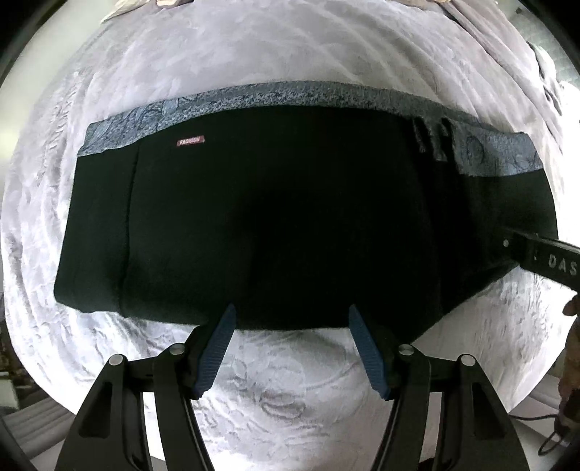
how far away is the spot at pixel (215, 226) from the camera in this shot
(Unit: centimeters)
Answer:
20.4 cm
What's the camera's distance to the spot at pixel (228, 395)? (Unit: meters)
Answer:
0.195 m
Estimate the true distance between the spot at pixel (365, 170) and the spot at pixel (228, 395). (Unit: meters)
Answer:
0.279 m
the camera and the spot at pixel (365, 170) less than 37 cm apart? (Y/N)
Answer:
Y
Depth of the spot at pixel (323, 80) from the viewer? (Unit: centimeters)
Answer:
25.0 cm
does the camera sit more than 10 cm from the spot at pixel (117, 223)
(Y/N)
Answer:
Y
